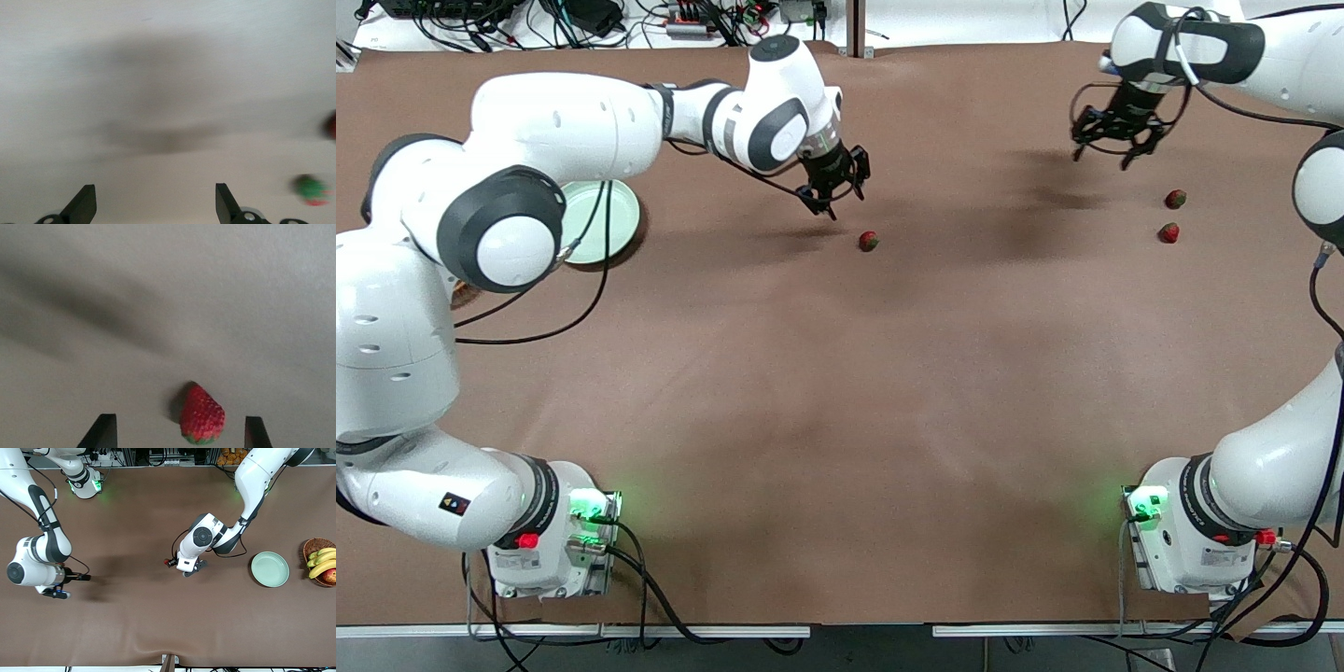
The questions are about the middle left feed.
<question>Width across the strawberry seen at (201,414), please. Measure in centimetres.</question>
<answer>roughly 3 cm</answer>
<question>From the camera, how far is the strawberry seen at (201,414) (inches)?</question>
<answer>roughly 9 in</answer>
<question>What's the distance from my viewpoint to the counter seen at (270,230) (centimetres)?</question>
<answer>roughly 21 cm</answer>
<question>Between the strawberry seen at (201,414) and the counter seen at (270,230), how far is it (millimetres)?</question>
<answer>roughly 122 mm</answer>
